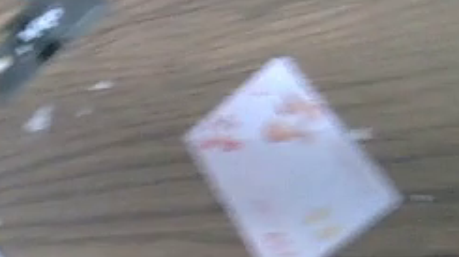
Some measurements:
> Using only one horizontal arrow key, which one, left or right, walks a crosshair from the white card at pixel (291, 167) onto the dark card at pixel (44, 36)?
Left.
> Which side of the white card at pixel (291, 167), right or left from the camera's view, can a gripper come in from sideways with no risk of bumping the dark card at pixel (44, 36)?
Right.
